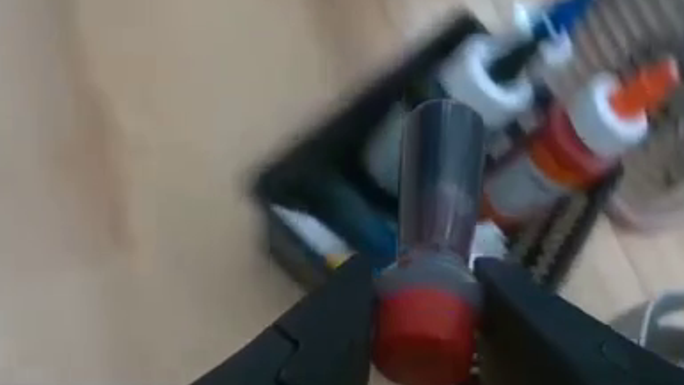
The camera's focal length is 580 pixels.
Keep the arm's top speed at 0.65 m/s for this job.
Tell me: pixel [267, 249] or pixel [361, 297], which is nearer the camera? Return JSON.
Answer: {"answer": "pixel [361, 297]"}
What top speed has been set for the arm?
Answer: 0.65 m/s
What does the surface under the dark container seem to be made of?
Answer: Light-coloured wood
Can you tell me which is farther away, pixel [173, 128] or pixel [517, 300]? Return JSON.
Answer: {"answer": "pixel [173, 128]"}
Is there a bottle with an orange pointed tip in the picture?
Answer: Yes, there is
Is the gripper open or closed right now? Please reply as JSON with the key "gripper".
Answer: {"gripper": "closed"}
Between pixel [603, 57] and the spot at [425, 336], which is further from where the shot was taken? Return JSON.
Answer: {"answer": "pixel [603, 57]"}
